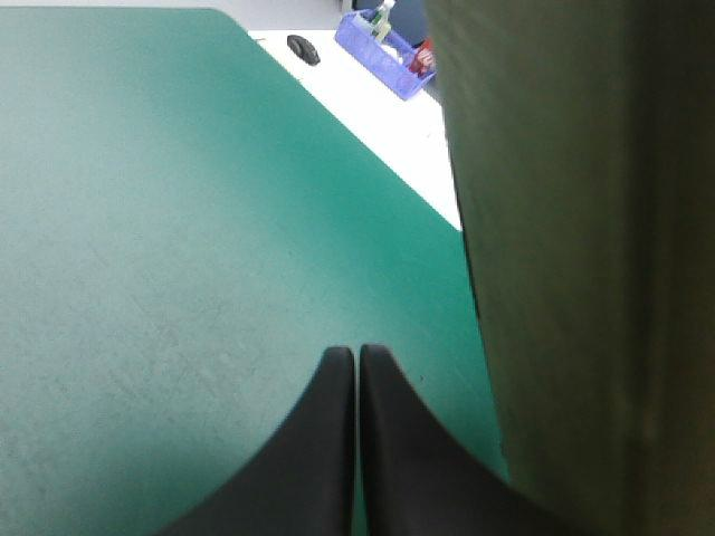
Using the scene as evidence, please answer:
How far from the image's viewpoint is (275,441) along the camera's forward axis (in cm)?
8.0

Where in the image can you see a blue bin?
[384, 44]

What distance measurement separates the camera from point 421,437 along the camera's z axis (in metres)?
0.081

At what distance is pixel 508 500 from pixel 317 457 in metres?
0.025

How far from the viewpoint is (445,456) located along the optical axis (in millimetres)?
76

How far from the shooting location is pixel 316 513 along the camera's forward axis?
0.062 metres

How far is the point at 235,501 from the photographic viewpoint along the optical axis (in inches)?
2.55

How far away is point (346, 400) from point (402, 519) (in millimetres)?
34

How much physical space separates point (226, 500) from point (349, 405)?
3.2 cm

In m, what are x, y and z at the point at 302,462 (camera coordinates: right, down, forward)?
(-0.007, 0.030, 0.074)

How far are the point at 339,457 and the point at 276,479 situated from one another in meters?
0.011

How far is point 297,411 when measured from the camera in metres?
0.089

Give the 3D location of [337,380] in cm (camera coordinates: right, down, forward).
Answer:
(-0.3, 2.5, 9.9)

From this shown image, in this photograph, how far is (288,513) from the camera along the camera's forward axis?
0.062 m

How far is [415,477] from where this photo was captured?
0.070 meters
